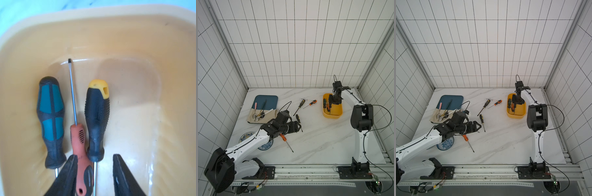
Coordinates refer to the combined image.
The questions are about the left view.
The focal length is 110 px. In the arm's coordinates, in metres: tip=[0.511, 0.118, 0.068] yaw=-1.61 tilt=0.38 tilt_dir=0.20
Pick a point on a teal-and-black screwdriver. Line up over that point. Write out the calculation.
Teal-and-black screwdriver: at (51, 118)
Spot straight below the gripper: (98, 146)
Gap right in the picture ≈ -0.049 m
Gap up in the picture ≈ 0.028 m
Picture right, in the arm's axes = (cos(yaw), sin(yaw)) = (cos(-1.61), sin(-1.61)) = (-0.039, -0.999)
Picture up, in the arm's axes = (-sin(yaw), cos(yaw)) = (0.999, -0.039)
Move = gap right × picture right + gap up × picture up = -0.049 × (-0.039, -0.999) + 0.028 × (0.999, -0.039) = (0.030, 0.048) m
New position = tip + move = (0.511, 0.118) + (0.030, 0.048) = (0.541, 0.166) m
Distance to move = √(0.030² + 0.048²) = 0.057 m
Lined up to begin with (within 0.02 m)? 0.057 ≥ 0.02, so no
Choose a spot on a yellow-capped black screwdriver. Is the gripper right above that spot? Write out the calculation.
Yellow-capped black screwdriver: at (96, 118)
Spot straight below the gripper: (98, 146)
Gap right in the picture ≈ -0.001 m
Gap up in the picture ≈ 0.030 m
Picture right, in the arm's axes = (cos(yaw), sin(yaw)) = (cos(-1.61), sin(-1.61)) = (-0.039, -0.999)
Picture up, in the arm's axes = (-sin(yaw), cos(yaw)) = (0.999, -0.039)
Move = gap right × picture right + gap up × picture up = -0.001 × (-0.039, -0.999) + 0.030 × (0.999, -0.039) = (0.030, 0.000) m
New position = tip + move = (0.511, 0.118) + (0.030, 0.000) = (0.541, 0.118) m
Distance to move = √(0.030² + 0.000²) = 0.030 m
Lined up (within 0.02 m)? 0.030 ≥ 0.02, so no
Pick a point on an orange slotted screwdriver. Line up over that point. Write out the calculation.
Orange slotted screwdriver: at (80, 144)
Spot straight below the gripper: (98, 146)
Gap right in the picture ≈ -0.021 m
Gap up in the picture ≈ -0.002 m
Picture right, in the arm's axes = (cos(yaw), sin(yaw)) = (cos(-1.61), sin(-1.61)) = (-0.039, -0.999)
Picture up, in the arm's axes = (-sin(yaw), cos(yaw)) = (0.999, -0.039)
Move = gap right × picture right + gap up × picture up = -0.021 × (-0.039, -0.999) + (-0.002) × (0.999, -0.039) = (-0.001, 0.021) m
New position = tip + move = (0.511, 0.118) + (-0.001, 0.021) = (0.510, 0.139) m
Distance to move = √((-0.001)² + 0.021²) = 0.021 m
Lined up to begin with (within 0.02 m)? 0.021 ≥ 0.02, so no
